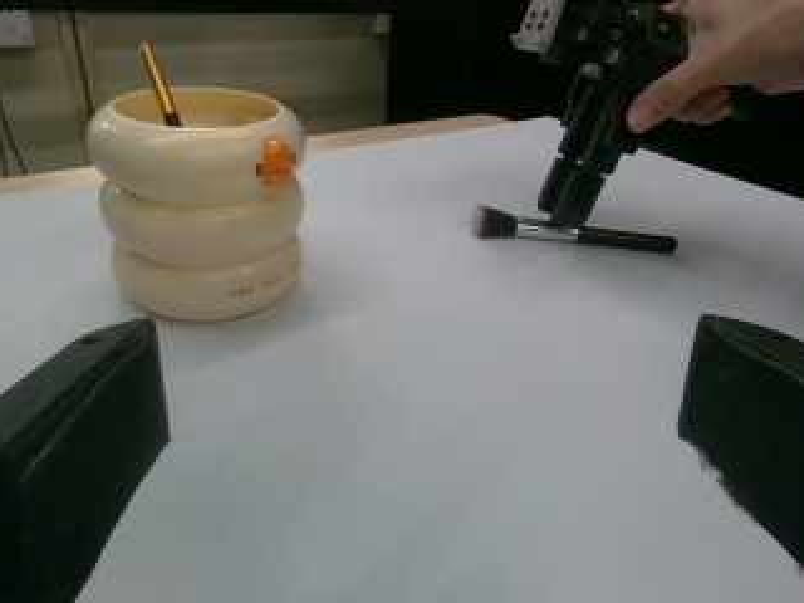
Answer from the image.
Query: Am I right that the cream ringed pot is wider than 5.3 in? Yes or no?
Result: No.
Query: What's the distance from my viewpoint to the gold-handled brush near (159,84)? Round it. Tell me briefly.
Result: It's roughly 11 in from the lens.
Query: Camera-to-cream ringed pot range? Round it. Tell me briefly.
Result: The cream ringed pot sits about 10 in away.
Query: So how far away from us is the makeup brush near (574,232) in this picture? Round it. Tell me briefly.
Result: Close to 15 in.
